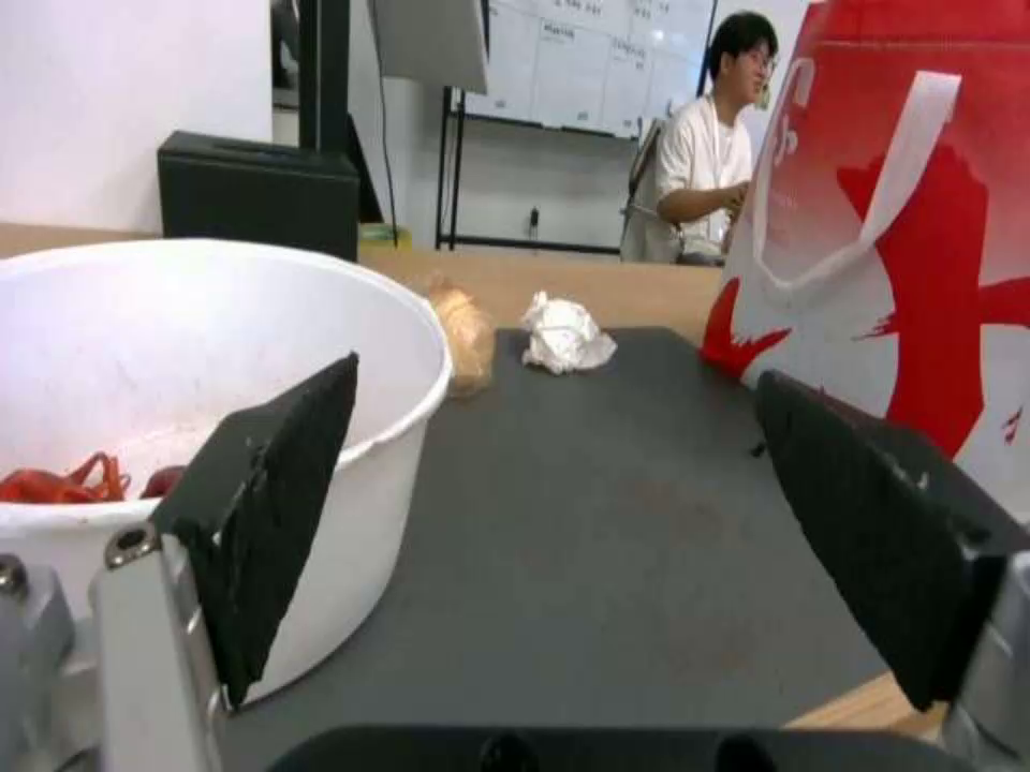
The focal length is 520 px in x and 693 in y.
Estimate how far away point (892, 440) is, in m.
0.086
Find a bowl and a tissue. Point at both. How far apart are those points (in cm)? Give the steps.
Bowl: at (216, 323), depth ≈ 32.2 cm
Tissue: at (565, 332), depth ≈ 50.4 cm
Offset across the image ≈ 23.6 cm
Depth offset = 50.4 − 32.2 = 18.2 cm
Total distance = √(offset across the image² + depth offset²) = √(23.6² + 18.2²) = 29.8 cm
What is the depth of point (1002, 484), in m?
0.380
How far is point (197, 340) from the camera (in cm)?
31.8
